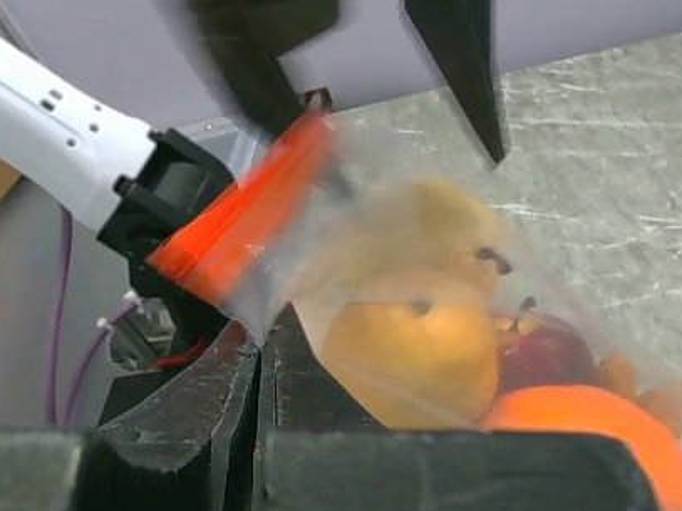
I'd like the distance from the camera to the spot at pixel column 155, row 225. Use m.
0.394

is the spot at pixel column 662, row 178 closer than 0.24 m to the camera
No

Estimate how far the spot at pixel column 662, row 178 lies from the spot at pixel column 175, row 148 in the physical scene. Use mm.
335

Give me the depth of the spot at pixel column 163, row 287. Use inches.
17.2

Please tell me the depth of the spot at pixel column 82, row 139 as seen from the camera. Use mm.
379

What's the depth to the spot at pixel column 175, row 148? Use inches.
16.2

